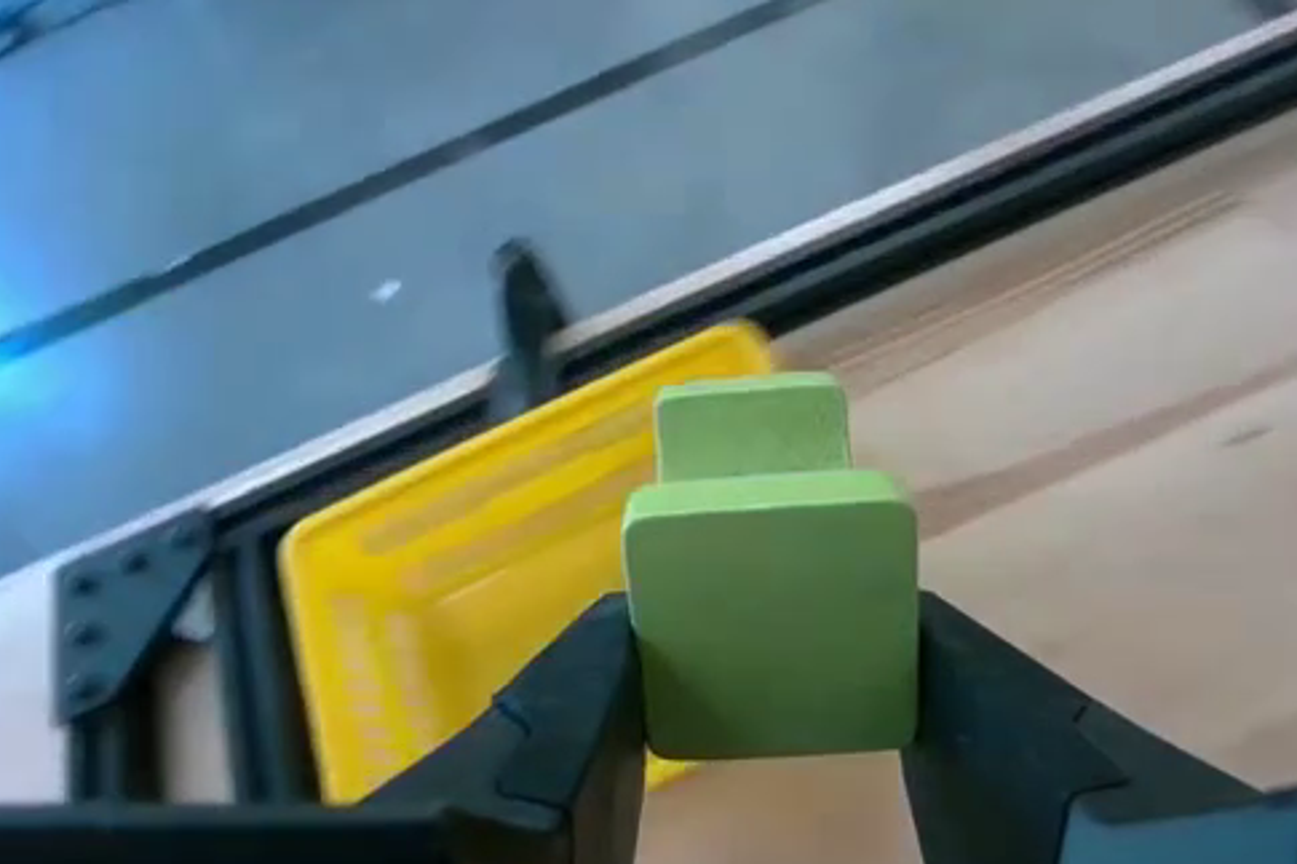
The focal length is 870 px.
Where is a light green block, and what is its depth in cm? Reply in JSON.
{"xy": [771, 613], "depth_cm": 9.1}
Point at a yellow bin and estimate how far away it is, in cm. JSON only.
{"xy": [458, 579], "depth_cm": 29.2}
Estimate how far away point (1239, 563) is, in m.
0.258
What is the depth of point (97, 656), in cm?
29.0
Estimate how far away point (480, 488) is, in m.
0.268
